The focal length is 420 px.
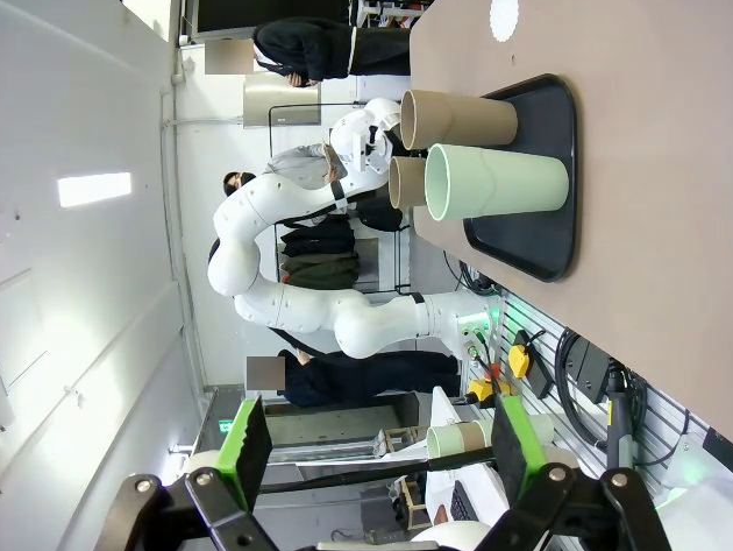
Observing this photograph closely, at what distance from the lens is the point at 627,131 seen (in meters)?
0.344

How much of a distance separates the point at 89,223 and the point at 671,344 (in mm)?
3358

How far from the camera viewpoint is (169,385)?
400.1 centimetres

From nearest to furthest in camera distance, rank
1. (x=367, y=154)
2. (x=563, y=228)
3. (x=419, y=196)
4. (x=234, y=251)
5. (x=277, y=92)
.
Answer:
(x=563, y=228) → (x=419, y=196) → (x=367, y=154) → (x=234, y=251) → (x=277, y=92)

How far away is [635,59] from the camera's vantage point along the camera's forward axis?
30.8 cm

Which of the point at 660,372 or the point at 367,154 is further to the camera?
the point at 367,154

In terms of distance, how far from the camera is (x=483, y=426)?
74.9 centimetres

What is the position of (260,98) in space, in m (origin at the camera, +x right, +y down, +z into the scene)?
(-1.176, -1.958, 4.303)

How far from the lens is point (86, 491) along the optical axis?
2160 millimetres

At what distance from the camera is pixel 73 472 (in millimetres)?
2037

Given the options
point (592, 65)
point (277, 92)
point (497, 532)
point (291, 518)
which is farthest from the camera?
point (277, 92)

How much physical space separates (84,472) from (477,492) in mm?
2610

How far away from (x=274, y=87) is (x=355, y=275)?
7.399 ft

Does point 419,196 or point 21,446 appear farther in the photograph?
point 21,446

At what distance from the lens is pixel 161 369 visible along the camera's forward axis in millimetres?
3851

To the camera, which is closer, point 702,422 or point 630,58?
point 630,58

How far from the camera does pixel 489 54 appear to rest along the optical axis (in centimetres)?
61.8

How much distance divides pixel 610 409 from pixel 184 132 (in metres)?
4.953

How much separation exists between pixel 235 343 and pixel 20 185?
3363 mm

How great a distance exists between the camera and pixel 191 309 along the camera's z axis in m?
4.799

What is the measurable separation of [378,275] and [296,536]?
2847 millimetres

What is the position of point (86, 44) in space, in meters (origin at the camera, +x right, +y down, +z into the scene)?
(-2.127, -1.768, 2.365)

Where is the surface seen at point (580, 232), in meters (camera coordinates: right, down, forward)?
(0.248, -0.051, 0.448)
